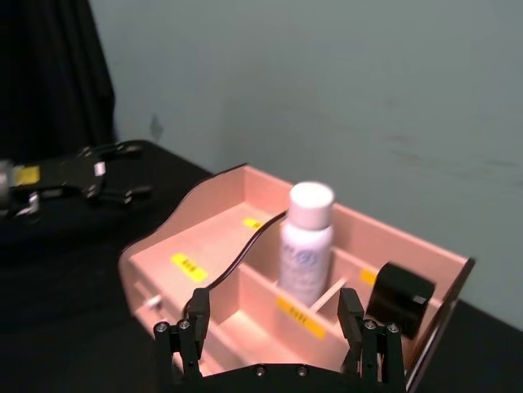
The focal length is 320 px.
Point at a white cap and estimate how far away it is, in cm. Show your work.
Pixel: (309, 212)
Edges: (290, 203), (332, 208)
Apparent size = √((332 − 290)² + (208 − 203)²) = 42 px
Physical size ≈ 3.2 cm
Depth = focal length × physical size ÷ apparent size = 320 × 3.2 ÷ 42 = 24.4 cm
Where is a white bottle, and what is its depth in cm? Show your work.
Pixel: (307, 232)
Edges: (281, 240), (330, 246)
Apparent size = √((330 − 281)² + (246 − 240)²) = 49 px
Physical size ≈ 4.0 cm
Depth = focal length × physical size ÷ apparent size = 320 × 4.0 ÷ 49 = 26.1 cm
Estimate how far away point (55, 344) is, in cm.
34.2
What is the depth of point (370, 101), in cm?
41.8
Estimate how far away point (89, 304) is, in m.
0.389
